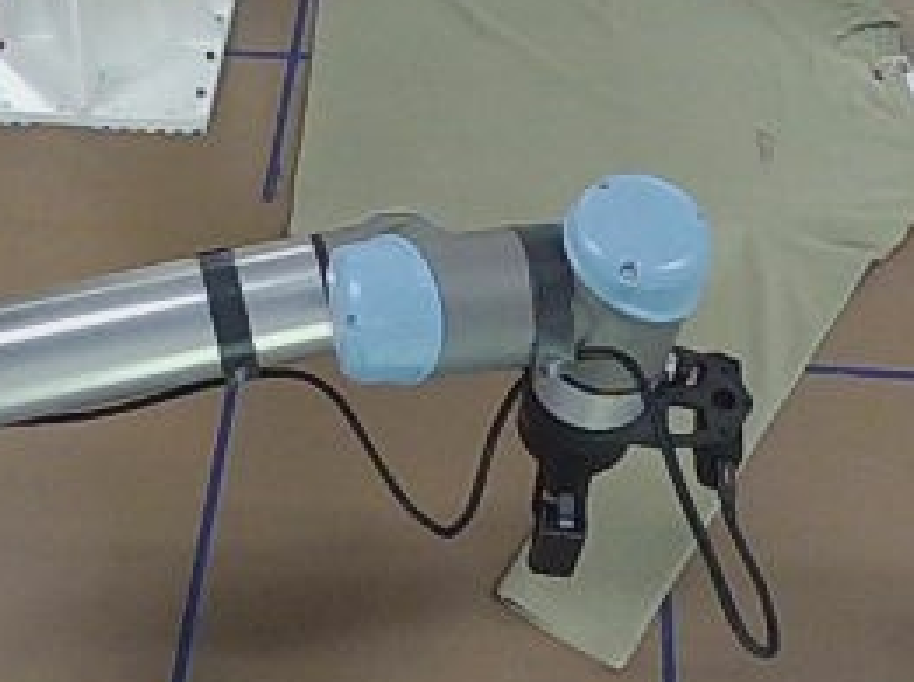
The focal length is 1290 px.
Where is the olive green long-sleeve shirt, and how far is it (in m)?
(705, 36), 1.500 m
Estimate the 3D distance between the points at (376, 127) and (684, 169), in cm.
33.4
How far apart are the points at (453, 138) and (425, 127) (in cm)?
3.4
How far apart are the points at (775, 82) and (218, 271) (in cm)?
90.5
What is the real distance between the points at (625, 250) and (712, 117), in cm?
83.5
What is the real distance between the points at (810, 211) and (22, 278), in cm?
80.6
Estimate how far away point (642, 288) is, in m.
0.642
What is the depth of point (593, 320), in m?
0.663
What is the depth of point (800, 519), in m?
1.134
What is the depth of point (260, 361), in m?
0.778
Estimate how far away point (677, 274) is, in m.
0.642
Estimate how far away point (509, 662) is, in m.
1.057
